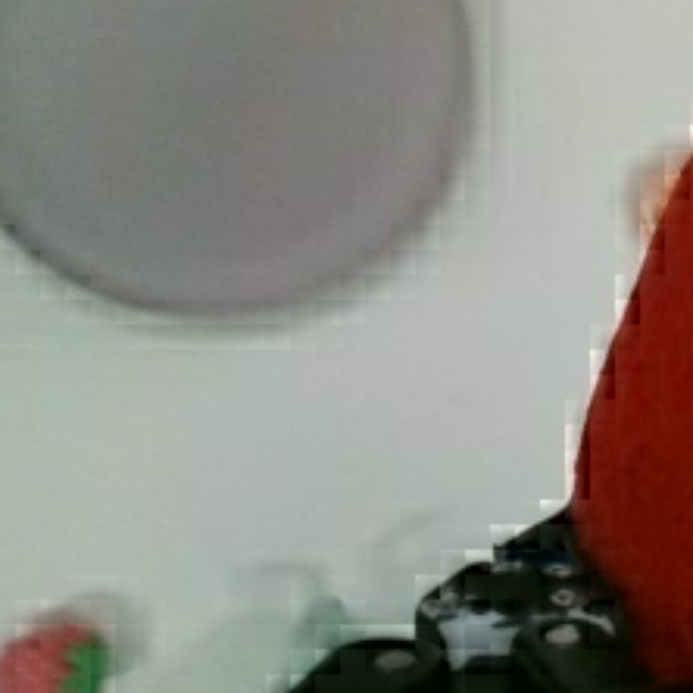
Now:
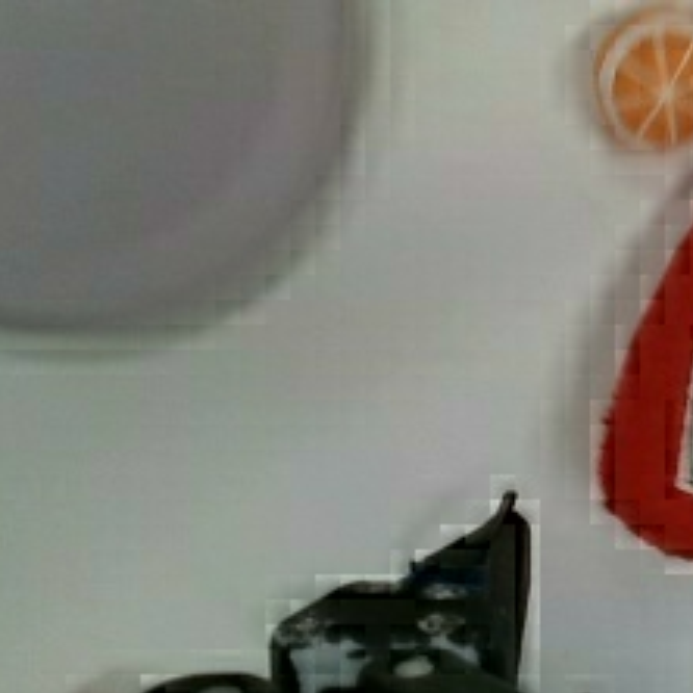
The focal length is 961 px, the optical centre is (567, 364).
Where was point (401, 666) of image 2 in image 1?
on the gripper
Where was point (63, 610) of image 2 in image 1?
[117, 341]
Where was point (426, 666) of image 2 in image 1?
on the gripper
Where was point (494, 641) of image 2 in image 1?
on the gripper
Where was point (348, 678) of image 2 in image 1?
on the gripper
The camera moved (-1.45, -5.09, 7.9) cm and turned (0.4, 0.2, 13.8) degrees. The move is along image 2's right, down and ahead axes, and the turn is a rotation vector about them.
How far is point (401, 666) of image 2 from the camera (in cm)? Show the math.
In image 1: it moves with the camera, so can't triangulate
Depth by eye ≈ 10.3 cm
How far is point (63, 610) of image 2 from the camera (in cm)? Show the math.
In image 1: (117, 341)
Lens distortion: small
Corrected for the turn = (117, 341) rotated by (-0.4, -0.2, -13.8) degrees = (121, 456)
Shift in y = 456 - 610 = -154 px
Pixels from centre = 456 - 364 = 92 px
Depth = (focal length × move down - pixels from centre × move ahead) / shift = (961 × (-5.09) - 92 × 7.9) / (-154) = (-4891.49 - 726.8) / (-154) = -5618.29 / (-154) = 36.5 cm
